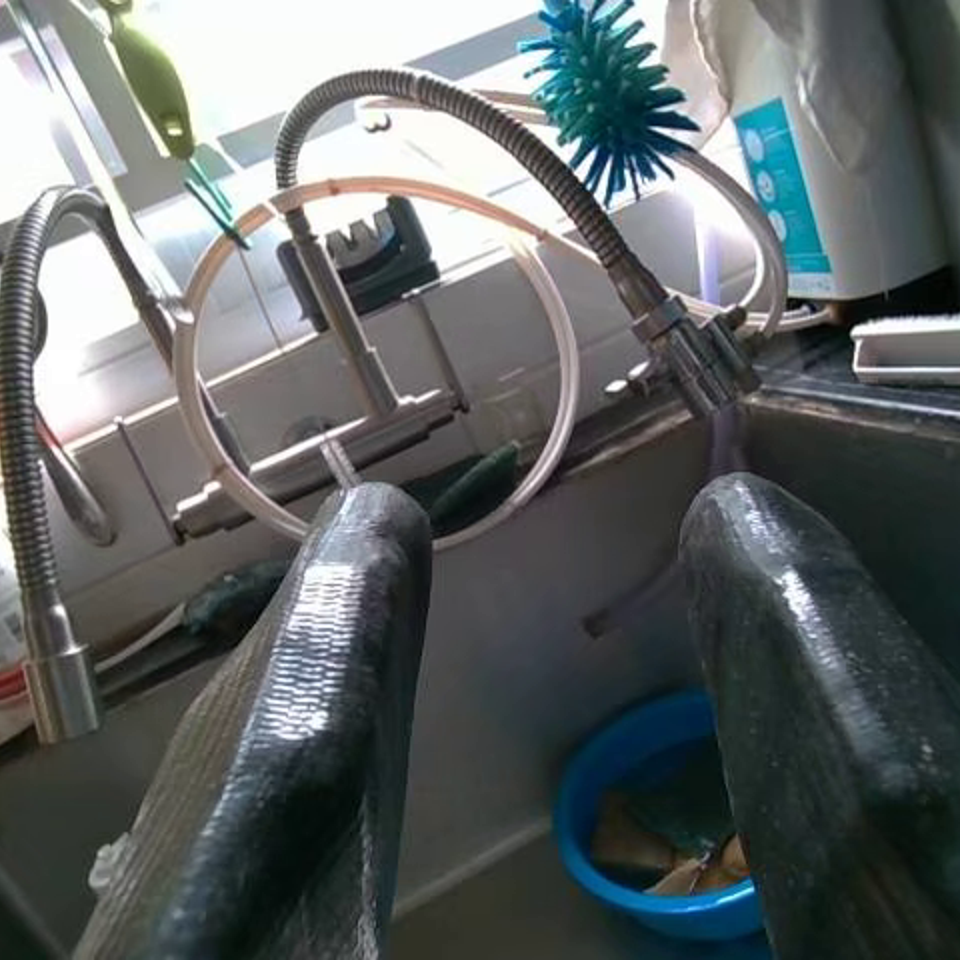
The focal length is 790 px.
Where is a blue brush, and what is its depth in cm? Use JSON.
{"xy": [607, 101], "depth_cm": 33.9}
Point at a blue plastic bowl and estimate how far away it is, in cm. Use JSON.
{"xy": [675, 721], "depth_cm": 51.2}
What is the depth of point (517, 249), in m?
0.519
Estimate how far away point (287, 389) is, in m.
0.510
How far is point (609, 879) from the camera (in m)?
0.449
